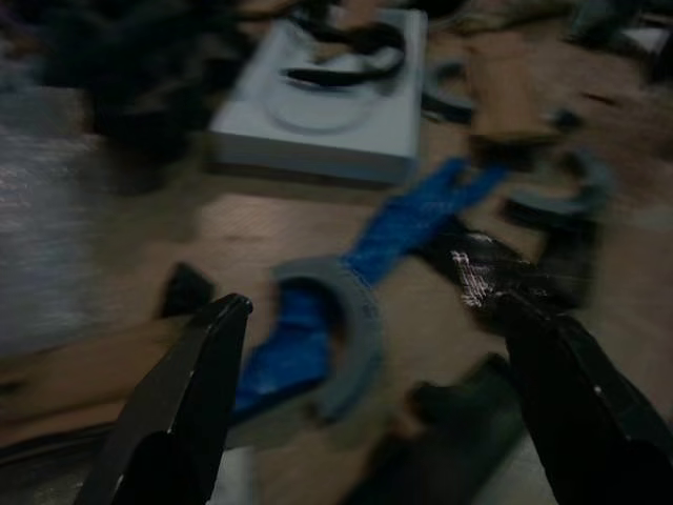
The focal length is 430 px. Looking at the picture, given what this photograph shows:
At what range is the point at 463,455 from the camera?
136 mm

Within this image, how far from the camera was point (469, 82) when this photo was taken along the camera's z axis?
0.297 m

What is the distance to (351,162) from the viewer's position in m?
0.226

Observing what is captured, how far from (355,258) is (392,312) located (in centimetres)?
3.2

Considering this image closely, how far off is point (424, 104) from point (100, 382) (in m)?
0.234

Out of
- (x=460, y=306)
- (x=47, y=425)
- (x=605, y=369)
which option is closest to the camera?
(x=605, y=369)

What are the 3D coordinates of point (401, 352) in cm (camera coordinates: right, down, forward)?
(2.2, 4.0, 16.5)

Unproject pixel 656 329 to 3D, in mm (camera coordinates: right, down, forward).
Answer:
(128, 33, 176)

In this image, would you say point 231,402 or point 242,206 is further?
point 242,206

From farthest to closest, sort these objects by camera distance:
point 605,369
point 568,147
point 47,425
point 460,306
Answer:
point 568,147 > point 460,306 > point 47,425 > point 605,369

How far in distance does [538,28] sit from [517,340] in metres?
0.346

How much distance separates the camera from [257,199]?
0.225m

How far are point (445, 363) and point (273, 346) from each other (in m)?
0.065

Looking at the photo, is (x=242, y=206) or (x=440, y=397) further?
(x=242, y=206)

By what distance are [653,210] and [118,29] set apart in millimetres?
281

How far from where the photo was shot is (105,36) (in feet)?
0.660

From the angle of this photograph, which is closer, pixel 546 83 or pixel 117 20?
pixel 117 20

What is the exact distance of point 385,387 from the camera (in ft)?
0.511

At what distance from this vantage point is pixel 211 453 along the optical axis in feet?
0.251

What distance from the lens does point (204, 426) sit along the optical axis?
0.075m

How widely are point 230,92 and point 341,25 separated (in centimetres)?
10.2

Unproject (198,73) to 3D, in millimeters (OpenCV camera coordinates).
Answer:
(-77, -93, 227)

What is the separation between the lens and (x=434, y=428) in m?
0.143
